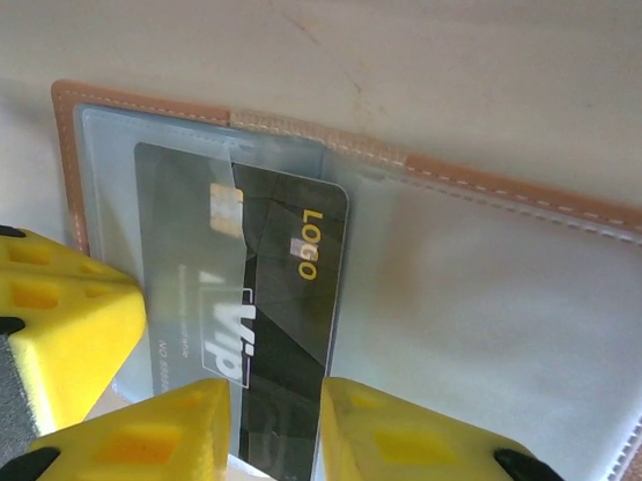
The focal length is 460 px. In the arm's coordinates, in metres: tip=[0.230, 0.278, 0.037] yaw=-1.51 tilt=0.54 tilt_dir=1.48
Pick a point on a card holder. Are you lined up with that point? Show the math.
Card holder: at (492, 289)
Spot straight below the gripper: (306, 364)
Offset right in the picture: about 0.034 m
Offset up in the picture: about 0.025 m
Picture right, in the arm's axes = (cos(yaw), sin(yaw)) = (cos(-1.51), sin(-1.51)) = (0.061, -0.998)
Picture up, in the arm's axes = (-sin(yaw), cos(yaw)) = (0.998, 0.061)
Move = offset right * picture right + offset up * picture up = 0.034 * (0.061, -0.998) + 0.025 * (0.998, 0.061) = (0.027, -0.032) m
Target = tip + move = (0.230, 0.278) + (0.027, -0.032) = (0.257, 0.246) m
Distance to move = sqrt(0.027^2 + (-0.032)^2) = 0.042 m
Lined up (within 0.02 m)? 0.042 >= 0.02, so no
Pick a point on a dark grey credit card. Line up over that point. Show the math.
Dark grey credit card: at (242, 241)
Spot straight below the gripper: (306, 364)
Offset right in the picture: about -0.015 m
Offset up in the picture: about 0.028 m
Picture right, in the arm's axes = (cos(yaw), sin(yaw)) = (cos(-1.51), sin(-1.51)) = (0.061, -0.998)
Picture up, in the arm's axes = (-sin(yaw), cos(yaw)) = (0.998, 0.061)
Move = offset right * picture right + offset up * picture up = -0.015 * (0.061, -0.998) + 0.028 * (0.998, 0.061) = (0.027, 0.017) m
Target = tip + move = (0.230, 0.278) + (0.027, 0.017) = (0.257, 0.295) m
Distance to move = sqrt(0.027^2 + 0.017^2) = 0.032 m
Lined up already (within 0.02 m)? 0.032 >= 0.02, so no
